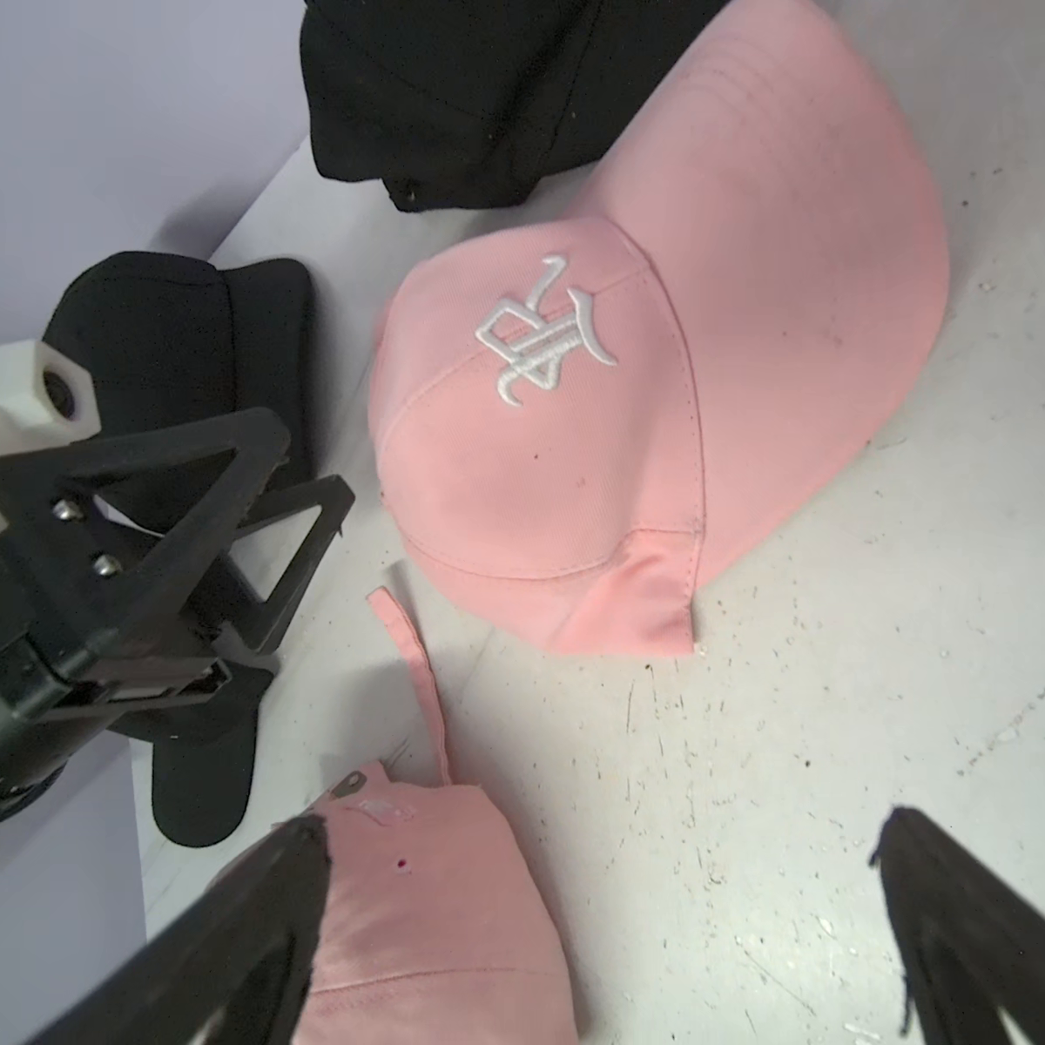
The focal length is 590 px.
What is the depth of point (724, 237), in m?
0.18
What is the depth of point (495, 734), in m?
0.31
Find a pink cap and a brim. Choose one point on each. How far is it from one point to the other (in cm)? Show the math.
Pink cap: at (638, 364), depth: about 19.8 cm
Brim: at (766, 186), depth: about 17.8 cm
Gap across the image: about 5.9 cm
Depth gap = 19.8 - 17.8 = 2.0 cm
Total distance = sqrt(gap across the image^2 + depth gap^2) = sqrt(5.9^2 + 2.0^2) = 6.2 cm
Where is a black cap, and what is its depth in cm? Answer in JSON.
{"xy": [464, 99], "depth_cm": 24.5}
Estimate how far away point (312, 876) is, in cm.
9.2
